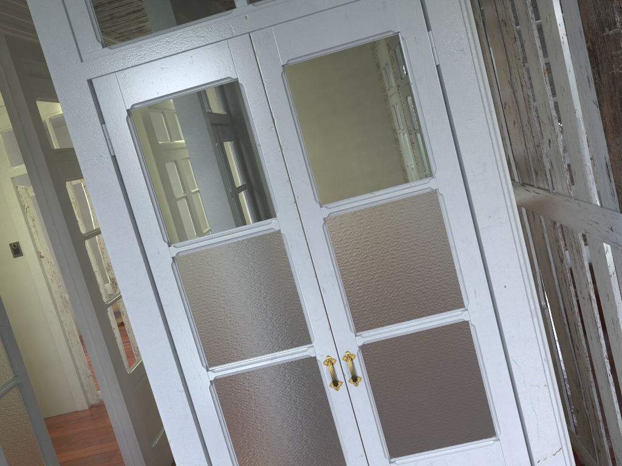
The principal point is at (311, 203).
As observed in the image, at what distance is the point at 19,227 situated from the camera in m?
4.69

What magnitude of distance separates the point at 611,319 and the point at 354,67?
1.20 metres

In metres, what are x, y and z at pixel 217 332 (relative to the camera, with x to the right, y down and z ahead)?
(-0.31, 0.43, 1.76)

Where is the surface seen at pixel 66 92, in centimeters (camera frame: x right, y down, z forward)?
(-75, -34, 166)

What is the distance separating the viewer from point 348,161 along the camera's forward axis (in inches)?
65.5

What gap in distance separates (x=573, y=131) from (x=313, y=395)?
120cm

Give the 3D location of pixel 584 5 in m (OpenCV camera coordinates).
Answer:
(0.72, -0.52, 1.42)

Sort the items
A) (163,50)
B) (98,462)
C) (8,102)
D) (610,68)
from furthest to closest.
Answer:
1. (98,462)
2. (8,102)
3. (163,50)
4. (610,68)

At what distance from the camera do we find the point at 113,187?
66.6 inches

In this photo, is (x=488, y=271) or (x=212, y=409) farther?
(x=212, y=409)

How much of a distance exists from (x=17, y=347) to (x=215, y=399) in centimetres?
111

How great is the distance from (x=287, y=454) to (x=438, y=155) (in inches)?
43.7

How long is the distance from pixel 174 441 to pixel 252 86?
3.93 ft

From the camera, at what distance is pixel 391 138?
1.65m

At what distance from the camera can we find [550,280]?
235 cm

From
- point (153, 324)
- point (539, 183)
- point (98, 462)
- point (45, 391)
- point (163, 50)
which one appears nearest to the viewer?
point (163, 50)

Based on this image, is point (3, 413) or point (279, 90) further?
point (3, 413)

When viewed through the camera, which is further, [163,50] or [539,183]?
[539,183]

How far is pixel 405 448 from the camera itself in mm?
1779

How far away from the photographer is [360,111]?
5.38 feet

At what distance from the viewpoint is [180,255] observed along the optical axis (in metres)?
1.73

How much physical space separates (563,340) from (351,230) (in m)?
1.31

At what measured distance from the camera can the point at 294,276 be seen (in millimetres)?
1717
